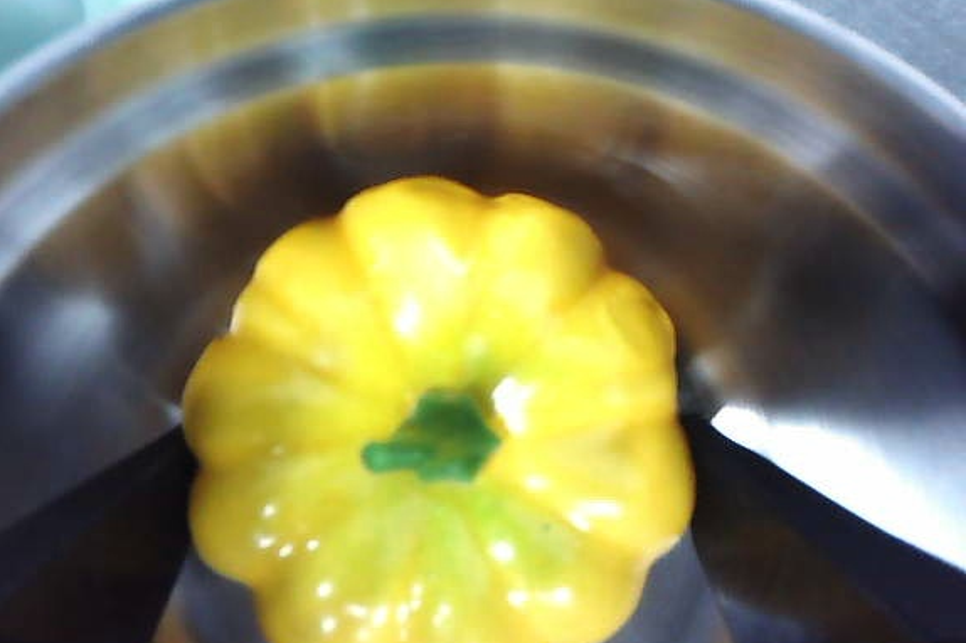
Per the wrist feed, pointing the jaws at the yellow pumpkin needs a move up.
